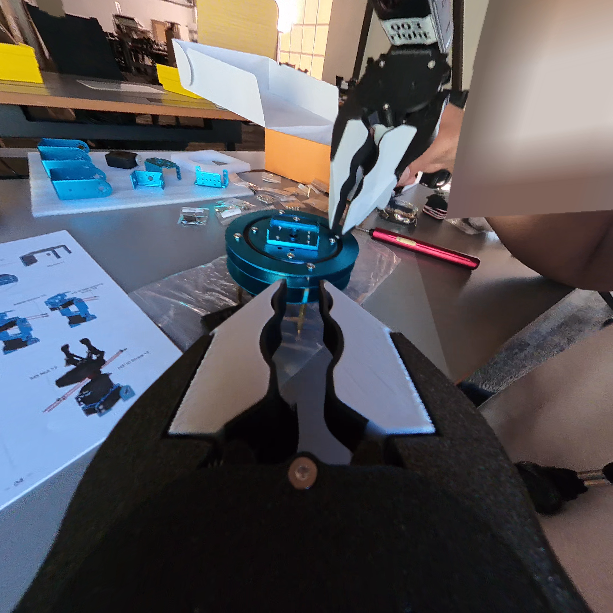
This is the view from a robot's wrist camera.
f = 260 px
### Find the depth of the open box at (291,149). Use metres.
Approx. 0.552 metres.

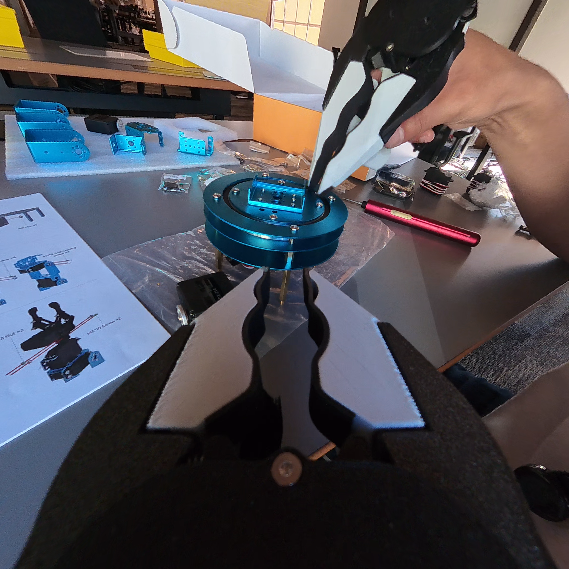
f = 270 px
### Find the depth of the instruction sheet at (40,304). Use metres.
Approx. 0.208 metres.

